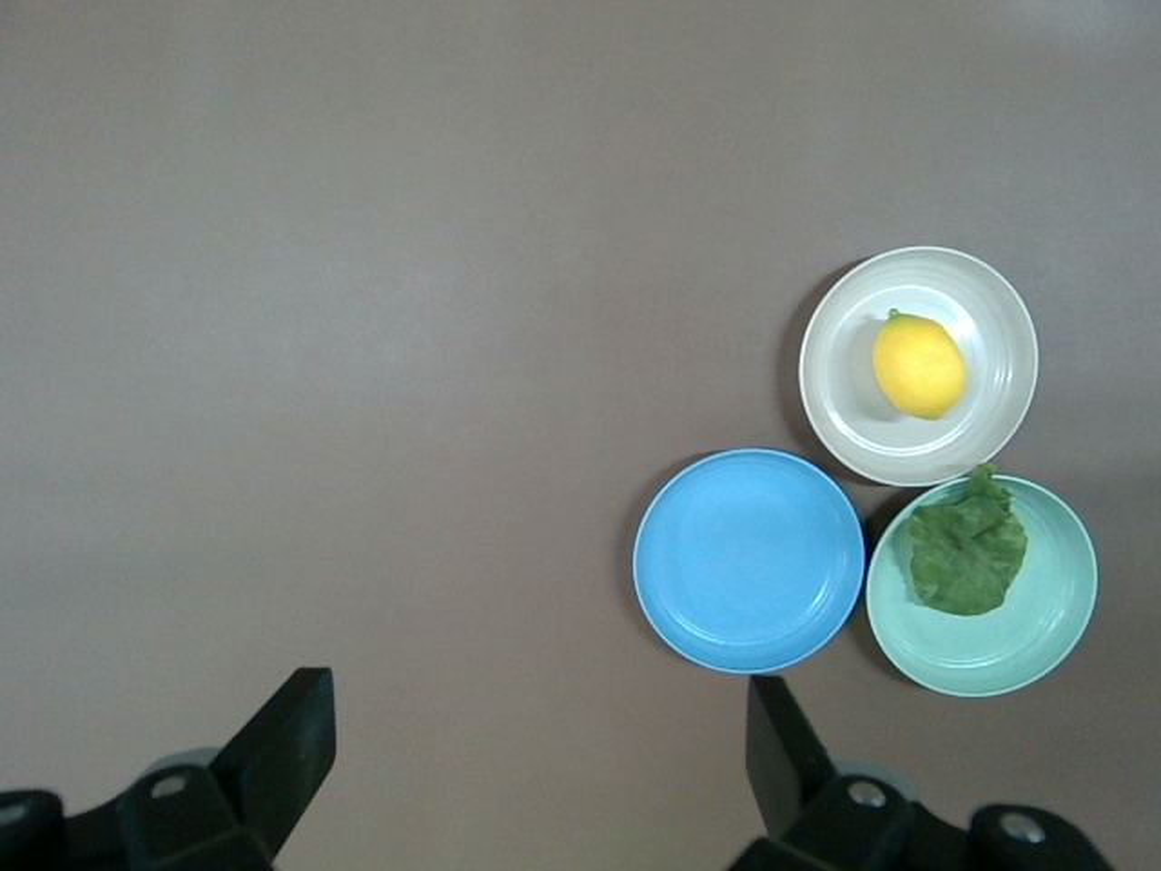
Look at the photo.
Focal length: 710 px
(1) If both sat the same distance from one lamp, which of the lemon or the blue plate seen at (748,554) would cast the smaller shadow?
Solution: The lemon.
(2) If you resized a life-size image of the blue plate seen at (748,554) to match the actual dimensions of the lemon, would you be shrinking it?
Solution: Yes.
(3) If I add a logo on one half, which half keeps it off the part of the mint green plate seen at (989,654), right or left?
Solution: Left.
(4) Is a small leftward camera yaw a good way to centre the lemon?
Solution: No.
